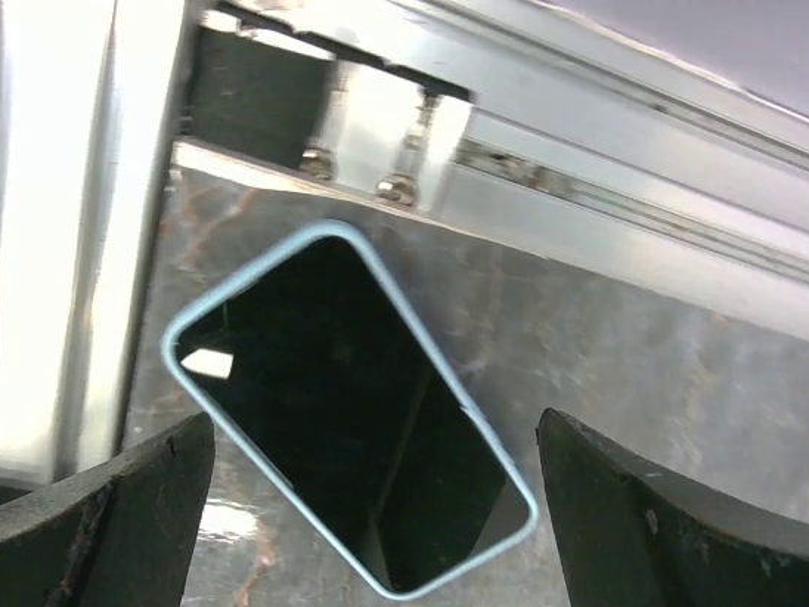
grip width for the phone - 0.076 meters
depth to the phone - 0.191 meters
